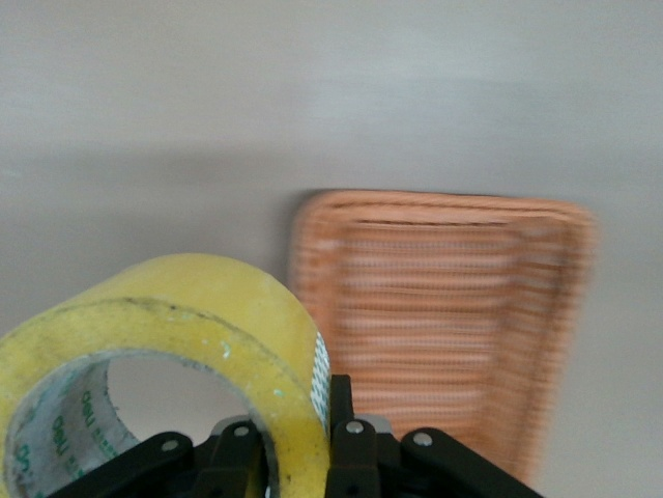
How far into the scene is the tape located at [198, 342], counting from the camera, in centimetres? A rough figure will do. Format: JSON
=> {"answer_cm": 11}
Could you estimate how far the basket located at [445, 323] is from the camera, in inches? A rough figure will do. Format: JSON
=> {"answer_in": 16}
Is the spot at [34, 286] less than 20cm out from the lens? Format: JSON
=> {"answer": false}
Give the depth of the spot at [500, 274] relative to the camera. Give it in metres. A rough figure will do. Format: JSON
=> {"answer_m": 0.39}
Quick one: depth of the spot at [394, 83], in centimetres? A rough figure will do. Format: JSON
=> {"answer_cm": 34}
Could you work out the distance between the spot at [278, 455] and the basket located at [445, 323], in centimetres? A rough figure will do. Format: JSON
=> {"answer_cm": 32}
